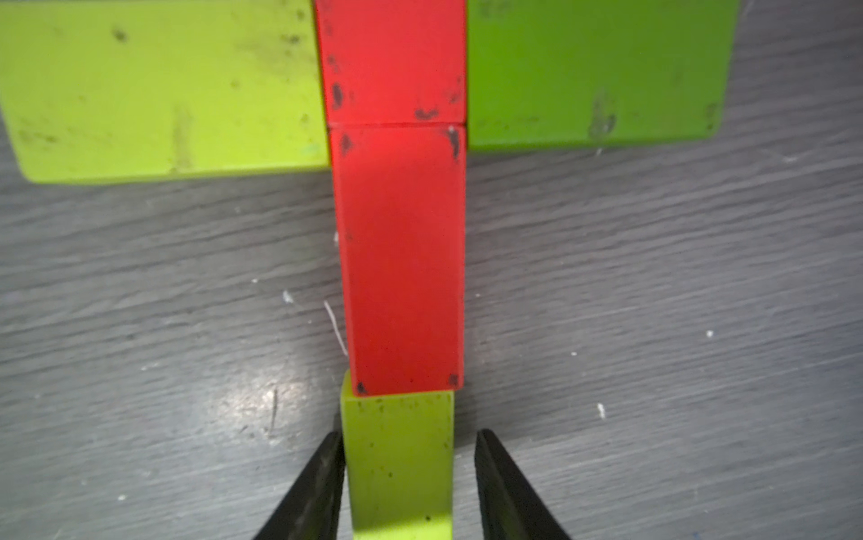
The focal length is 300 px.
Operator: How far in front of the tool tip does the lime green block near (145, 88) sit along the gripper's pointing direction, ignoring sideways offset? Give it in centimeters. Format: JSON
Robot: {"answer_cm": 0.5}
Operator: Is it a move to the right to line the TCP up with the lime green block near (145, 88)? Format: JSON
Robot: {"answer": false}
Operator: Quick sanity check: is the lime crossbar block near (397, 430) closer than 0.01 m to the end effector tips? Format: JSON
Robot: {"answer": false}
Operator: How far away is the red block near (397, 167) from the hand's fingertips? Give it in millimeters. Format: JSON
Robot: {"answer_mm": 78}
